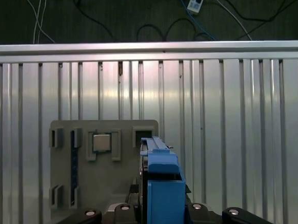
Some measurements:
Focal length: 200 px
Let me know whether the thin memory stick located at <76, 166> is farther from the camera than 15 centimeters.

Yep.

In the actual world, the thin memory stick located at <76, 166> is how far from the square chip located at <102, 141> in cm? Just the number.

7.1

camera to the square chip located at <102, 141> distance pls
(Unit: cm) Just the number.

37.9

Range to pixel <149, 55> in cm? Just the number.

40.4

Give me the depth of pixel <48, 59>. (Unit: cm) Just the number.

39.9

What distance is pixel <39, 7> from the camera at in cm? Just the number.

126.6

